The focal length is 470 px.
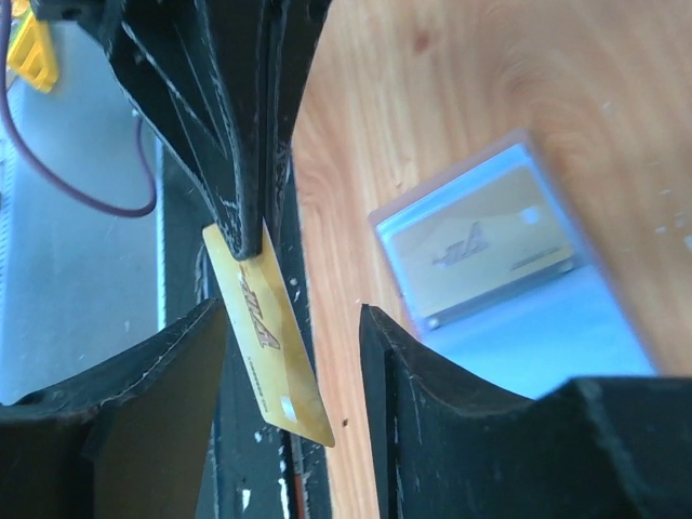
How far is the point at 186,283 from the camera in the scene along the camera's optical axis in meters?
0.390

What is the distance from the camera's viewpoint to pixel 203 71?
13.2cm

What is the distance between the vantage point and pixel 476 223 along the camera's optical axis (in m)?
0.260

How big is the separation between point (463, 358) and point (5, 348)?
1.913 ft

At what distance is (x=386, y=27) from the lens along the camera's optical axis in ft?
1.084

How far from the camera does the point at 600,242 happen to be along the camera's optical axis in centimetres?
23.6

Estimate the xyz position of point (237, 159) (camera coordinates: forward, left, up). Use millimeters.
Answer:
(130, 31, 29)

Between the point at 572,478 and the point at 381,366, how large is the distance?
68mm

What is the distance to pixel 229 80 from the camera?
0.115m

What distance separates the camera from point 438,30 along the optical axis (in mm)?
307

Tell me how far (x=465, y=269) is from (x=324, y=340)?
0.346ft

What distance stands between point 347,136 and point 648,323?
0.689 feet

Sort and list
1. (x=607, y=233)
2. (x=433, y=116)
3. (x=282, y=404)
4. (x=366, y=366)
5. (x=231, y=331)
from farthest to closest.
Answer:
(x=231, y=331) > (x=433, y=116) > (x=607, y=233) > (x=282, y=404) > (x=366, y=366)

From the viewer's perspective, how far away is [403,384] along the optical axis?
8.5cm

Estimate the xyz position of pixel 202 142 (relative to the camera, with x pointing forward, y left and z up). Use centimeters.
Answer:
(14.5, 4.6, 3.8)

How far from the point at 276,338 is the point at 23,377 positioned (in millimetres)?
513

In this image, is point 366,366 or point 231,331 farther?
point 231,331

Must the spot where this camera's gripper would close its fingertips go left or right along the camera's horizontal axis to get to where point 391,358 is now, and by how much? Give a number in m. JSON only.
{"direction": "right", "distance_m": 0.028}

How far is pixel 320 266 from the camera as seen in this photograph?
0.322 metres

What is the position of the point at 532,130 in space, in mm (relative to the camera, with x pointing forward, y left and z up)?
(263, -102, 71)

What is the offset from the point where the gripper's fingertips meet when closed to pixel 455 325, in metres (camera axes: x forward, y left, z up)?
(0.109, -0.077, -0.019)

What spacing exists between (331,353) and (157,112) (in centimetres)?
19.8

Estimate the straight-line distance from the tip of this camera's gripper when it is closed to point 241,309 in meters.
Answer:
0.035

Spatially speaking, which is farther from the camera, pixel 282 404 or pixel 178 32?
pixel 282 404

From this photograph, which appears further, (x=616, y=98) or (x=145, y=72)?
(x=616, y=98)

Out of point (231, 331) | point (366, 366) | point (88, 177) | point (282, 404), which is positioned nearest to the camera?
point (366, 366)

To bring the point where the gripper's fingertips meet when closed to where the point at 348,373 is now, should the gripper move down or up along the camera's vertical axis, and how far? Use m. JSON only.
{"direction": "down", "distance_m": 0.055}
